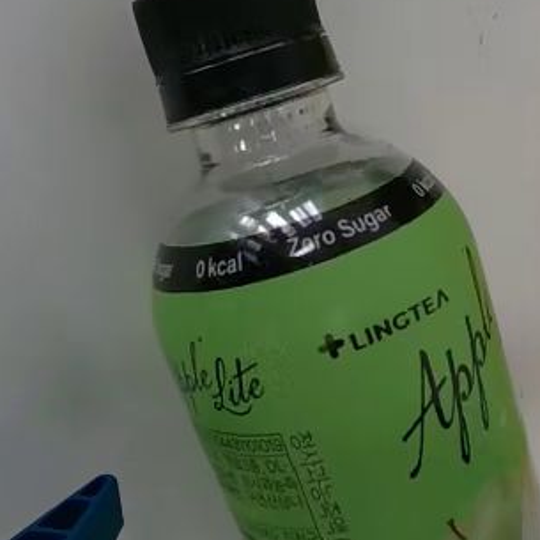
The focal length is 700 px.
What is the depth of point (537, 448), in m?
0.22
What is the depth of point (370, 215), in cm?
11.0
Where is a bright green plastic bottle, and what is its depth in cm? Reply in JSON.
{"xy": [360, 427], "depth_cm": 11.1}
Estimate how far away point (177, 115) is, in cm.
11.5
